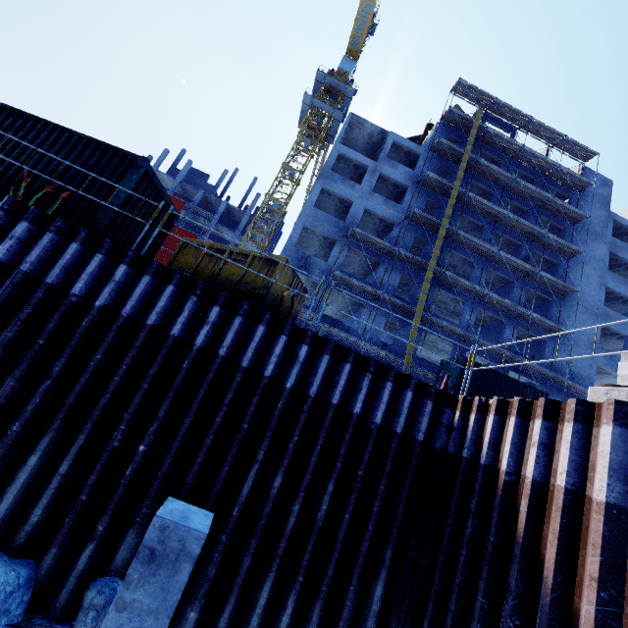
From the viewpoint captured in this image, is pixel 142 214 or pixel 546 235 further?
pixel 546 235

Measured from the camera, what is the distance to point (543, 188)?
3078cm

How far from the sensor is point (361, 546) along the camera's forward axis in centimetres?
593

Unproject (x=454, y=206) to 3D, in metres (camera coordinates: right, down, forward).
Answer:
(12.77, -9.74, 28.47)

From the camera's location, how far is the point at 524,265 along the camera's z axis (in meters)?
26.2

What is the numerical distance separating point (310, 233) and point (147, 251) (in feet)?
61.1

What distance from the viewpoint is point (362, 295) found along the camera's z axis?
24.6 meters

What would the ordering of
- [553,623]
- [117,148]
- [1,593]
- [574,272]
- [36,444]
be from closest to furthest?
[553,623], [1,593], [36,444], [117,148], [574,272]

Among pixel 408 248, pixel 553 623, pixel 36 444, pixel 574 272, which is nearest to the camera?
pixel 553 623

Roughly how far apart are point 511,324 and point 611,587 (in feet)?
88.8

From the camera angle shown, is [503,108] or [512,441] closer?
[512,441]

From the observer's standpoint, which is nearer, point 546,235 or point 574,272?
point 546,235

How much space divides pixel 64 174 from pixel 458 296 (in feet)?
85.7

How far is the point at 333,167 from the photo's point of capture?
3005 cm

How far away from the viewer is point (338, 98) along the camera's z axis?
141ft

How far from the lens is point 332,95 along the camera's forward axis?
147 ft

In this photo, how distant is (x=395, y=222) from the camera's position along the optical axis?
1056 inches

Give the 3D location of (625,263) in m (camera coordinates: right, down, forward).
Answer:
(31.94, -5.18, 32.19)

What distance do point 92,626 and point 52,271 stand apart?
5.86 metres

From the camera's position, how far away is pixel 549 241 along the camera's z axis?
28.4m

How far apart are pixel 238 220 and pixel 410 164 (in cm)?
3184

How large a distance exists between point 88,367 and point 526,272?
31.4 m

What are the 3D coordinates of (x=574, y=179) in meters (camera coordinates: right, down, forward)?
(25.40, -13.15, 30.61)
